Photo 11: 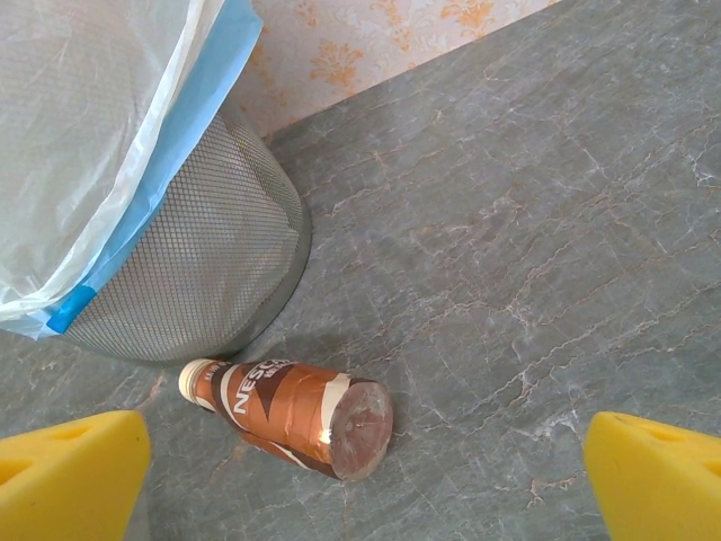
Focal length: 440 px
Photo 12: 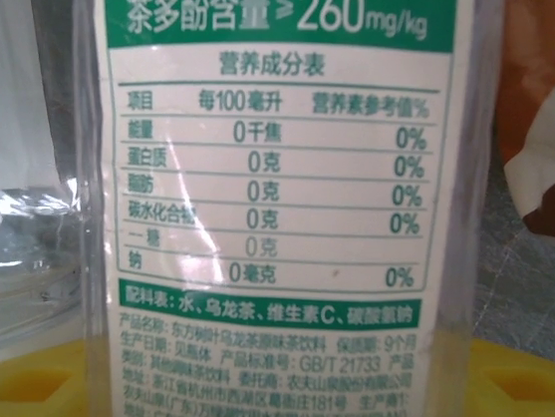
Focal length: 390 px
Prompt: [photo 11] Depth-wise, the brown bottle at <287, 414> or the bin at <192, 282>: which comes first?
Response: The brown bottle is closer to the camera.

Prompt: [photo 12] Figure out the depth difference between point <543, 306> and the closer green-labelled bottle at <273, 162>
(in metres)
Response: About 0.059 m further away.

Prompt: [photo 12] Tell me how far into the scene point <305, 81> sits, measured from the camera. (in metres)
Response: Depth: 0.050 m.

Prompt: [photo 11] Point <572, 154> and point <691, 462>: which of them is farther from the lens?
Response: Point <572, 154> sits farther back.

